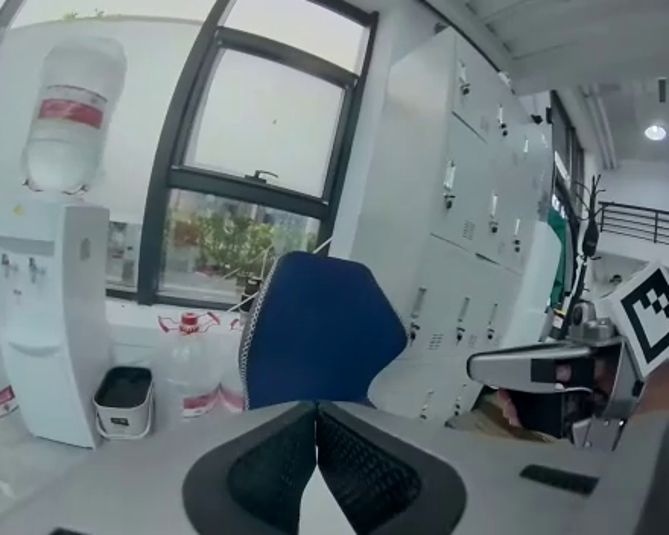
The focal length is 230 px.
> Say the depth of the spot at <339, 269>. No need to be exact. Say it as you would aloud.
Sixty centimetres.
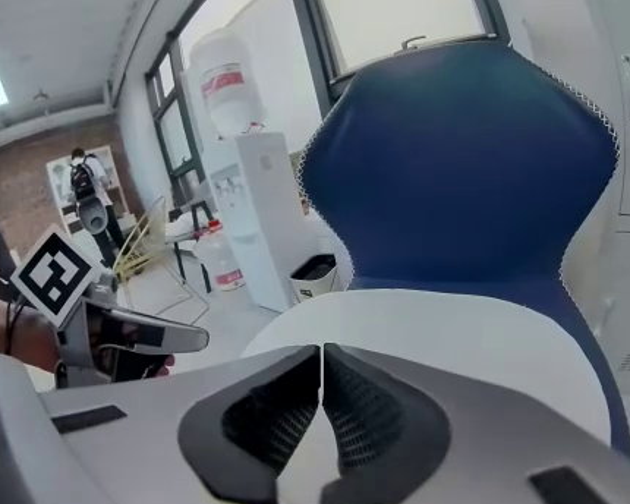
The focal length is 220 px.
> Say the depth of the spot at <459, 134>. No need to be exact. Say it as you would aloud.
Twenty-six centimetres.
